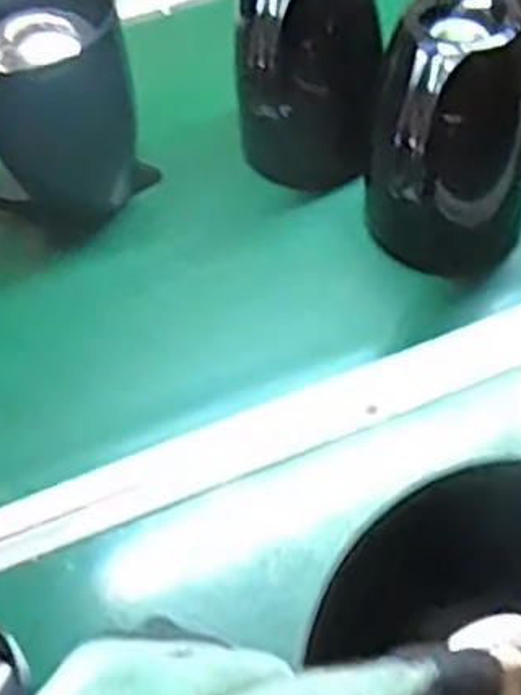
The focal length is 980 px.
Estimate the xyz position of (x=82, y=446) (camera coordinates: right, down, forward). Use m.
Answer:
(-0.132, 0.073, 0.739)

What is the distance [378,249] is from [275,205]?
0.336ft

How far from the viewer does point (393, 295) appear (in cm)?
78.0

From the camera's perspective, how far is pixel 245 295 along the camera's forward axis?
79.5 centimetres

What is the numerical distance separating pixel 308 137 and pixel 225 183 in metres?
0.089

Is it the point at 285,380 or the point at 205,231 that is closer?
the point at 285,380

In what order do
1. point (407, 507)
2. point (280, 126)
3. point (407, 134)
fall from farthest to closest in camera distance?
point (280, 126)
point (407, 134)
point (407, 507)

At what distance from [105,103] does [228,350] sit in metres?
0.214

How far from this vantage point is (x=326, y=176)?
0.842 meters

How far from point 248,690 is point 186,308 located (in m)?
0.544

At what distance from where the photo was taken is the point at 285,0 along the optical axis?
687mm

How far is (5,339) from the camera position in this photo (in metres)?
0.761

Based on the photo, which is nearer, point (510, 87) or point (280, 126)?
point (510, 87)

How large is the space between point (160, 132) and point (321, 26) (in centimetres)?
20.6

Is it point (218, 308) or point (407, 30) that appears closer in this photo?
point (407, 30)

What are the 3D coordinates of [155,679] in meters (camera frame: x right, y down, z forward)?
(-0.026, 0.083, 0.255)

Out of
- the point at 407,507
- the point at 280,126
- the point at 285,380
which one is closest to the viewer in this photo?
the point at 407,507

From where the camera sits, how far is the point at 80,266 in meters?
0.797

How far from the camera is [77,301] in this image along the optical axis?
2.541ft

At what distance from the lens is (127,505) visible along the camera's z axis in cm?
68.0

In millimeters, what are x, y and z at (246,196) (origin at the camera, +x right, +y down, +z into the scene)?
(-12, -133, 856)

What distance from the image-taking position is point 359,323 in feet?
2.523

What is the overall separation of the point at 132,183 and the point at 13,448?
0.251 meters
